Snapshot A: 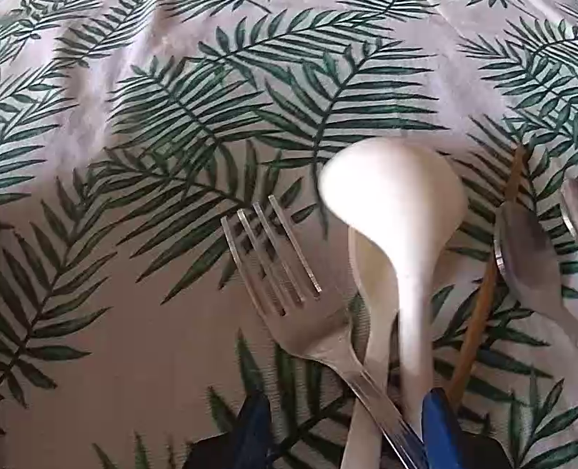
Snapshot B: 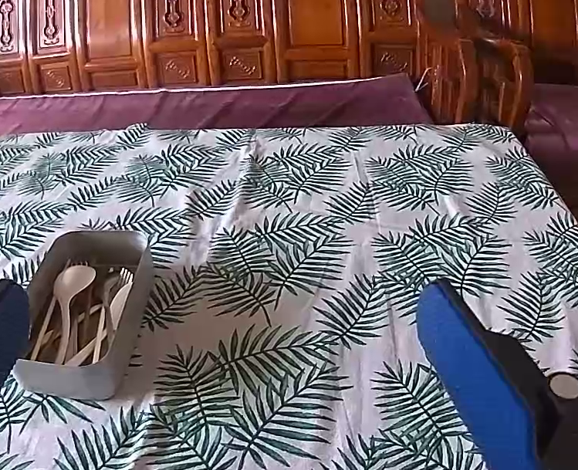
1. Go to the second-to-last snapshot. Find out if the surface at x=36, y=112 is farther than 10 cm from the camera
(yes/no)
yes
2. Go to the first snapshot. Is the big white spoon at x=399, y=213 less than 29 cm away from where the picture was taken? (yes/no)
yes
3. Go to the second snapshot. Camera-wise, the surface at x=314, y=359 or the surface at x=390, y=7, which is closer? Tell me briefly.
The surface at x=314, y=359 sits closer.
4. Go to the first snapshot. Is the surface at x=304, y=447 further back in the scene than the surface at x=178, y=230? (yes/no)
no
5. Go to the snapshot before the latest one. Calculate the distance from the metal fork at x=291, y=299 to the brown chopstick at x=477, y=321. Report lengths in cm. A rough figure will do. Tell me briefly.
It's about 7 cm.
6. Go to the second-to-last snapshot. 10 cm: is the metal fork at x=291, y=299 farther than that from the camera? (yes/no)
yes
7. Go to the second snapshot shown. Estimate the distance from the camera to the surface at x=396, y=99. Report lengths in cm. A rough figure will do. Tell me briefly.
It's about 125 cm away.
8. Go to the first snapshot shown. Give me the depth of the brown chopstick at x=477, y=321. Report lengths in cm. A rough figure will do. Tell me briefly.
The depth is 14 cm.
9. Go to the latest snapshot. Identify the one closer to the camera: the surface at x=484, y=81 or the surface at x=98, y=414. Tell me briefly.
The surface at x=98, y=414, I think.
